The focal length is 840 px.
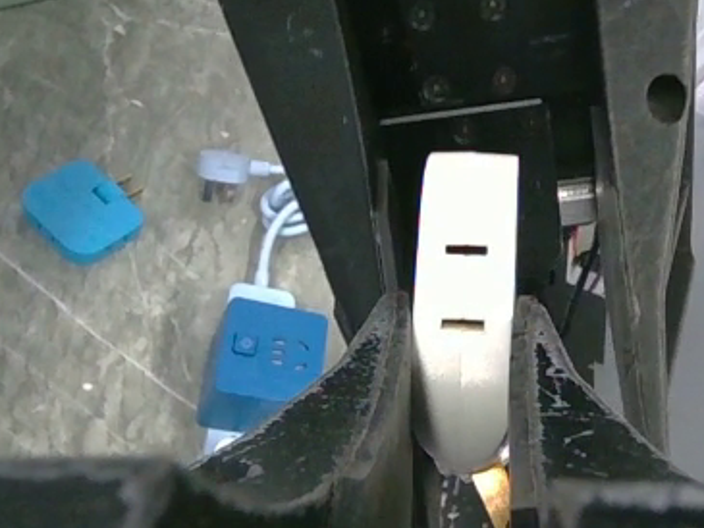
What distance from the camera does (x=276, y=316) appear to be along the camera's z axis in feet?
1.667

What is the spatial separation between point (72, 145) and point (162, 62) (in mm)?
110

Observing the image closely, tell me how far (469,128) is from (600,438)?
0.108m

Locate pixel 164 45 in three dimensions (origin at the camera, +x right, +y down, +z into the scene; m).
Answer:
(-0.147, -0.178, 0.702)

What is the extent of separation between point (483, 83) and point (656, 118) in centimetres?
4.0

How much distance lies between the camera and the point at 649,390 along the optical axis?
151mm

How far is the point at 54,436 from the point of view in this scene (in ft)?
1.731

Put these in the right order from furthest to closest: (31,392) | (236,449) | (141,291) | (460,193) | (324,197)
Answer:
(141,291), (31,392), (324,197), (460,193), (236,449)

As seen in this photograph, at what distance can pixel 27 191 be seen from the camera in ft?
1.914

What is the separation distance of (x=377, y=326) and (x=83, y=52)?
1.995ft

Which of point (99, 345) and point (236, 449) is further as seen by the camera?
point (99, 345)

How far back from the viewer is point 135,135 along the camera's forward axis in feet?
2.133

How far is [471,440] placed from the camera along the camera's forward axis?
0.132m

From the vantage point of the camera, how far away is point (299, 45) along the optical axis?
0.526 feet

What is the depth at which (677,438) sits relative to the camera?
2.150ft

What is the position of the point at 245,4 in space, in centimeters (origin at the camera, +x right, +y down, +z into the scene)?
(-1.9, -4.9, 15.9)

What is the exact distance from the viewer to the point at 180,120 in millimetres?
669

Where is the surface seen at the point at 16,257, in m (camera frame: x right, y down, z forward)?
(-0.208, -0.006, 0.575)

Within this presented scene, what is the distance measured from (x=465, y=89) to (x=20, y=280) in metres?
0.455

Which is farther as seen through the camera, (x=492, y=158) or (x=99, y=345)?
(x=99, y=345)

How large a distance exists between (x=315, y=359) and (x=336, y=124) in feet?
1.141

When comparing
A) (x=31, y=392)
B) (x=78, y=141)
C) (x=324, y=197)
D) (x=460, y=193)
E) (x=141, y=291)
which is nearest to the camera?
(x=460, y=193)

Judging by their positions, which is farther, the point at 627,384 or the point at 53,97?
the point at 53,97
